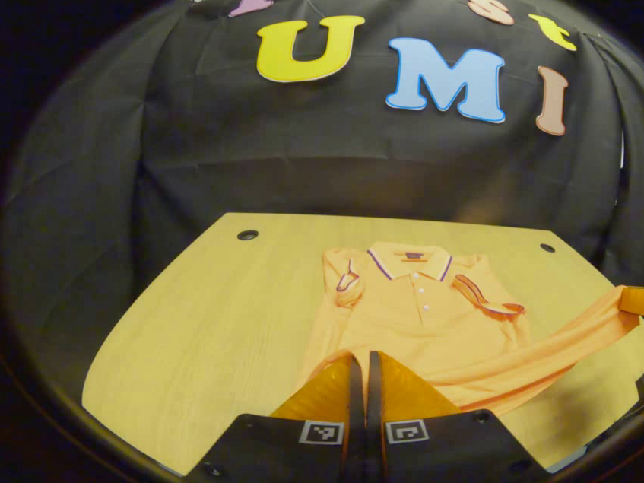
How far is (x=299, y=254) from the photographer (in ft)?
1.776

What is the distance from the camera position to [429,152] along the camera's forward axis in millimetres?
607

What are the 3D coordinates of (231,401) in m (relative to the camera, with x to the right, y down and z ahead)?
(-0.124, 0.220, 0.225)

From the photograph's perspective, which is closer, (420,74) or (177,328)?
(177,328)

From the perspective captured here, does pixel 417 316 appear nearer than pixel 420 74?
Yes

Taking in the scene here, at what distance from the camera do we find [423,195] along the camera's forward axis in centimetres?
67.9

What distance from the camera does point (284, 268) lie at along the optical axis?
49.3cm

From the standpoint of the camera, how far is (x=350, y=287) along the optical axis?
367 millimetres

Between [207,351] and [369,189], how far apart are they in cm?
62.1

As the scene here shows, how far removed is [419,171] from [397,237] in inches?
9.59

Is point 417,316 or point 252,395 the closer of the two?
point 252,395

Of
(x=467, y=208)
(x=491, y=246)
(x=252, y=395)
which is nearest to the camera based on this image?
(x=252, y=395)

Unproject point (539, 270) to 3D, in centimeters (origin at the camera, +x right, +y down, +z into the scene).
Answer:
(52.6, 8.0, 41.4)

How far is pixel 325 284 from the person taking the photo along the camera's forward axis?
43.8 centimetres

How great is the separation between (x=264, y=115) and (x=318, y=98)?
0.557 feet

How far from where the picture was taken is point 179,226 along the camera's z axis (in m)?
0.877

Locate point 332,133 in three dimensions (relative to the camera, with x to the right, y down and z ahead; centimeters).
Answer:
(1.9, -34.7, 62.9)

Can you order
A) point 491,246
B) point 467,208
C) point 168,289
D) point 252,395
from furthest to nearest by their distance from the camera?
point 467,208, point 491,246, point 168,289, point 252,395

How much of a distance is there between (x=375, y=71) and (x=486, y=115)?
13.83 inches

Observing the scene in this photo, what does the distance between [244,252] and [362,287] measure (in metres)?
0.302

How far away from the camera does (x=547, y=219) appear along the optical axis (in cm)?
57.6

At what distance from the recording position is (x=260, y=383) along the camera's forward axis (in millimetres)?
254

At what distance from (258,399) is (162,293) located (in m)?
0.319
